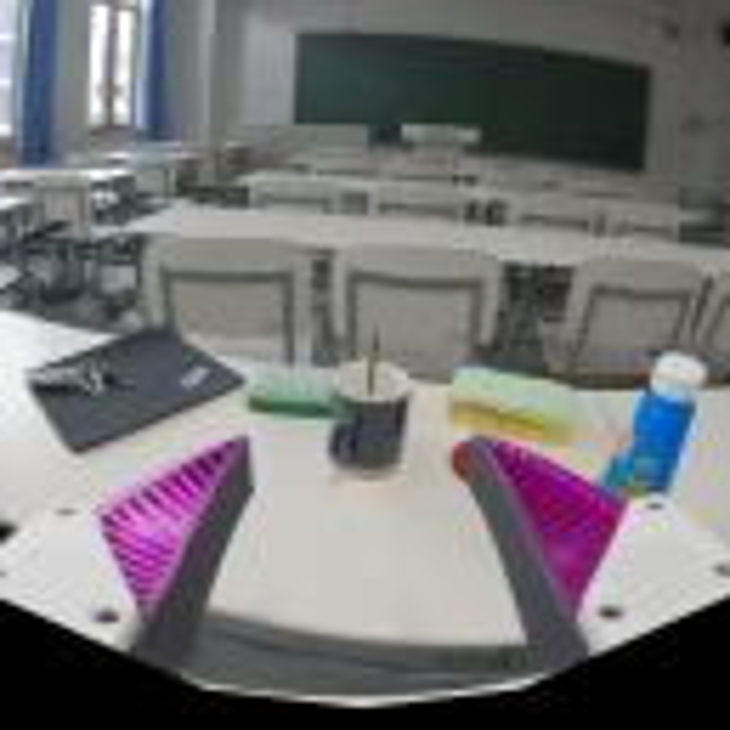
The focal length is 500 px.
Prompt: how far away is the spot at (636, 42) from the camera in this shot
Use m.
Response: 4.19

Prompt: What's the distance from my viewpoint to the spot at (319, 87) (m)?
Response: 4.68

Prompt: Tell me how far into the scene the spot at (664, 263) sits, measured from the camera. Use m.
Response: 1.16

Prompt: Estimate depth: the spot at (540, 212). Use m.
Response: 1.98

